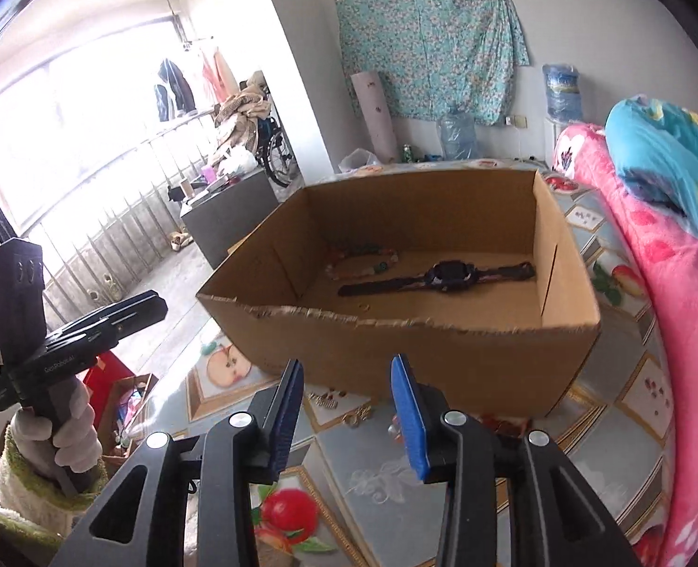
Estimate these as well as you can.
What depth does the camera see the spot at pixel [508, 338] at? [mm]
127
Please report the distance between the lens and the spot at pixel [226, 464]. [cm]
5.4
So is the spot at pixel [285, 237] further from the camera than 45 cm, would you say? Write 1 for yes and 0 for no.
0
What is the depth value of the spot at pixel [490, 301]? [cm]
27.7
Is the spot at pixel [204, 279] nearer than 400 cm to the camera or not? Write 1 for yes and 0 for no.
1
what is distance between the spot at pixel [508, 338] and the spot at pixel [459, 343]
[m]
0.027
